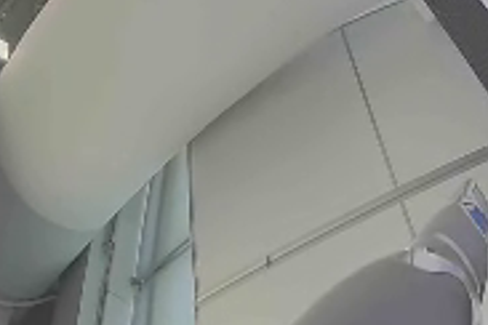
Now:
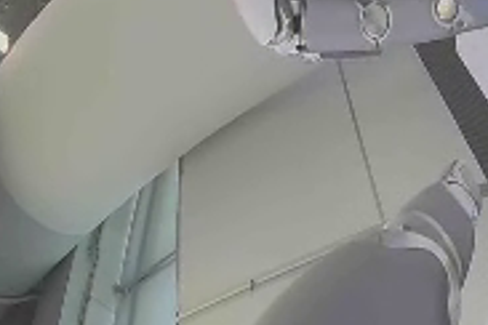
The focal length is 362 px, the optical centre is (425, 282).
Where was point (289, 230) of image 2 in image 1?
[303, 203]
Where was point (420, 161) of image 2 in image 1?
[432, 123]
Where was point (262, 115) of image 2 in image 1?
[269, 93]
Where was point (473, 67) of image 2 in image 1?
out of view
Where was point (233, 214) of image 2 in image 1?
[246, 193]
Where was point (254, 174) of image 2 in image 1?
[265, 151]
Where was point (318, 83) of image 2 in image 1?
[324, 54]
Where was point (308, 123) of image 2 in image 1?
[316, 96]
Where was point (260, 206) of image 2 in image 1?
[272, 182]
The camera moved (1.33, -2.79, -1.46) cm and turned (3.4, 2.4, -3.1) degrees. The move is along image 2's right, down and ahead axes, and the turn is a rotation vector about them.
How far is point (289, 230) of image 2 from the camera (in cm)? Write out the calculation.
Match in image 1: (303, 203)
Lens distortion: too large to triangulate
Depth by eye ~ 127.2 cm
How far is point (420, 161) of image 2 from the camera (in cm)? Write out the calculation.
Match in image 1: (432, 123)
Lens distortion: too large to triangulate
Depth by eye ~ 131.3 cm
